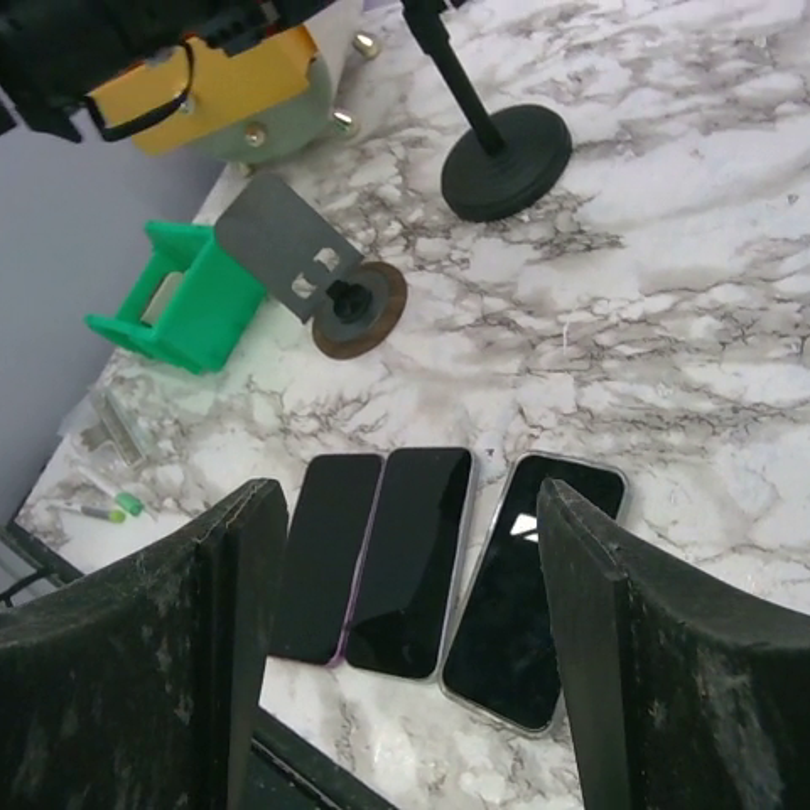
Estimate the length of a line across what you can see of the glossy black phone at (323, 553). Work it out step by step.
Real span ≈ 14.3 cm
Edge pixels: (299, 661), (346, 455)
Apparent span = √((346 - 299)² + (661 - 455)²) = 211 px
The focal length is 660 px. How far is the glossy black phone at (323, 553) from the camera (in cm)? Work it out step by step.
Distance from the camera = focal length × real span / apparent span = 660 × 14.3 / 211 = 44.7 cm
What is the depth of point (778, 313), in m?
0.377
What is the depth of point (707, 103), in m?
0.471
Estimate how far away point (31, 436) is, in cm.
74.7
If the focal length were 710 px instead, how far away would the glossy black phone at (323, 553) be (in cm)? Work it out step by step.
Distance from the camera = focal length × real span / apparent span = 710 × 14.3 / 211 = 48.1 cm
